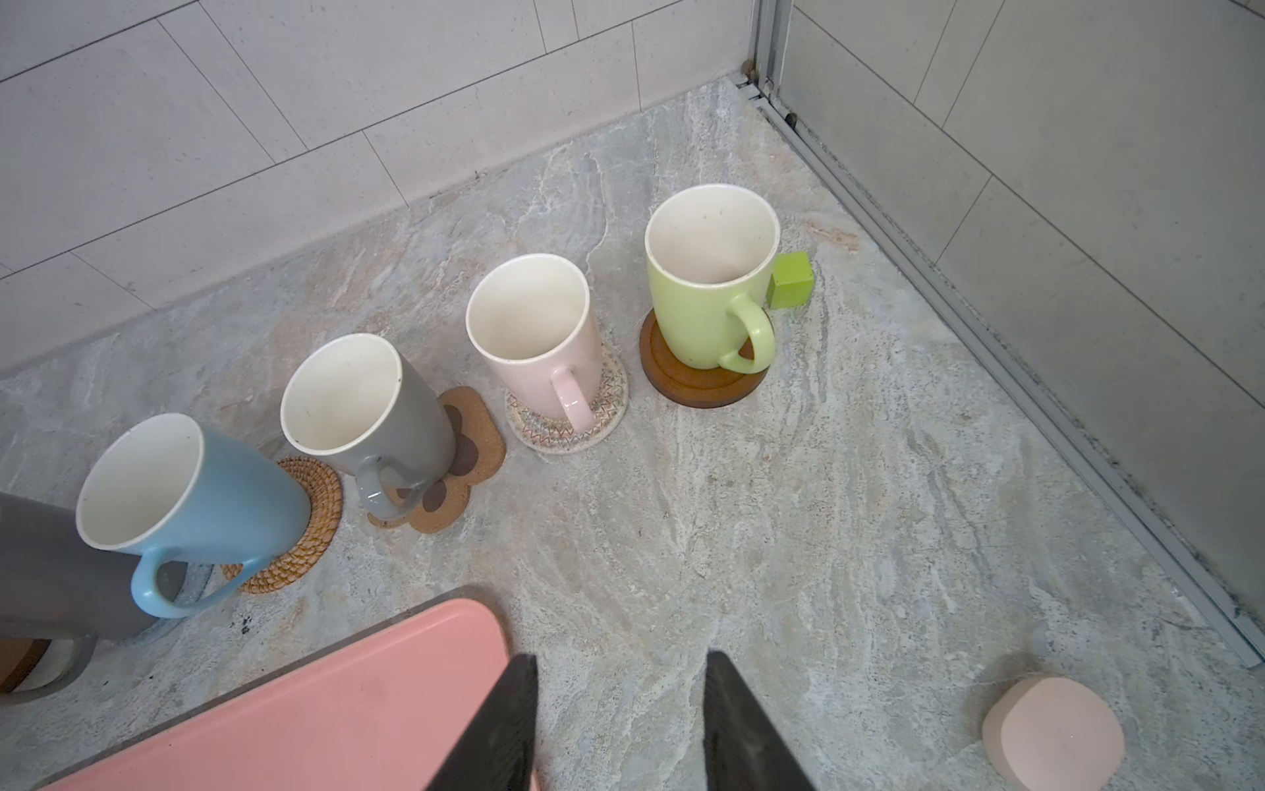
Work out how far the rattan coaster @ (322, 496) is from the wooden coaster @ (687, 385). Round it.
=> 0.32 m
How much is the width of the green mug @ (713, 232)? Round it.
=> Approximately 0.07 m.
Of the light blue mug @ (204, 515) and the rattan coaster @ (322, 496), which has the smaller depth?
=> The light blue mug, by the look of it.
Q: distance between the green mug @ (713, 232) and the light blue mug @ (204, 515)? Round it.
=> 0.38 m or so.
